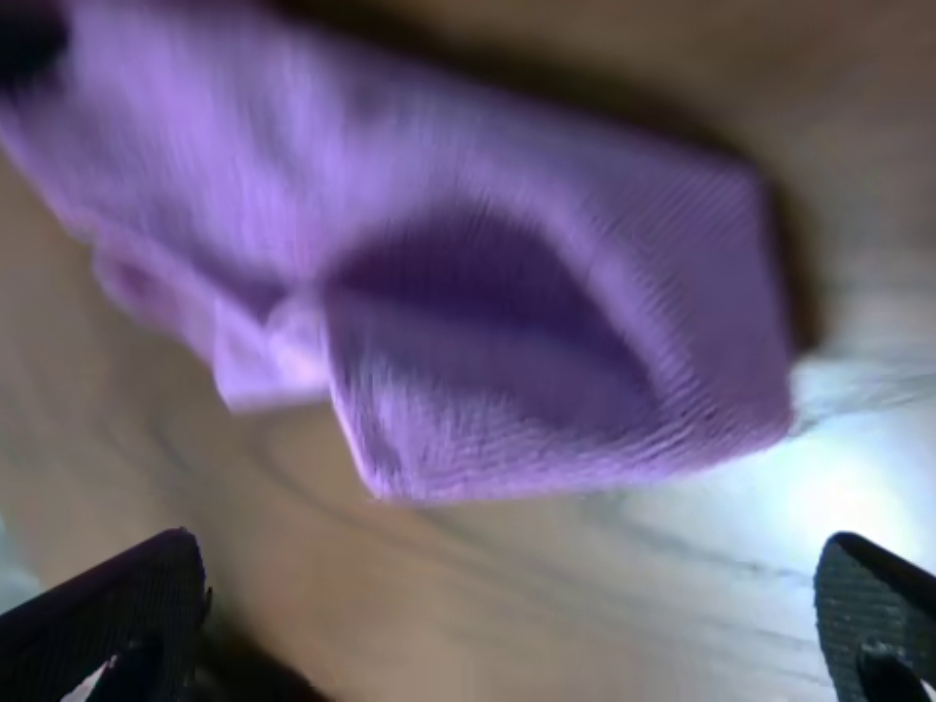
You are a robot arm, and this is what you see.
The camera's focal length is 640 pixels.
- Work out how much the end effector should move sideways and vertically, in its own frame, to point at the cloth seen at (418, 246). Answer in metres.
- Left 0.02 m, up 0.03 m.
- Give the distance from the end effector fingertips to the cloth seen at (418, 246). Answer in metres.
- 0.08 m.
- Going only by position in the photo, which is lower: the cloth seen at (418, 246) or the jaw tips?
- The jaw tips.
